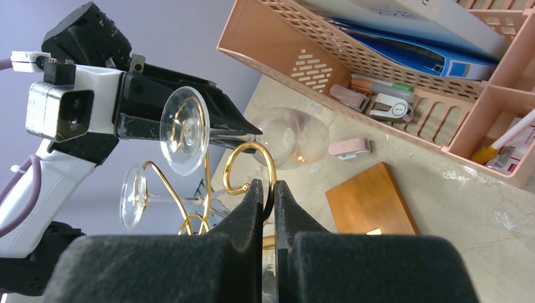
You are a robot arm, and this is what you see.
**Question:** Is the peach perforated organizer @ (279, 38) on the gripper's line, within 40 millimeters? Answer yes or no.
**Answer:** No.

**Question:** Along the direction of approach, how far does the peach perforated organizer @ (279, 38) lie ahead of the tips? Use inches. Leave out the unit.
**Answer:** 12

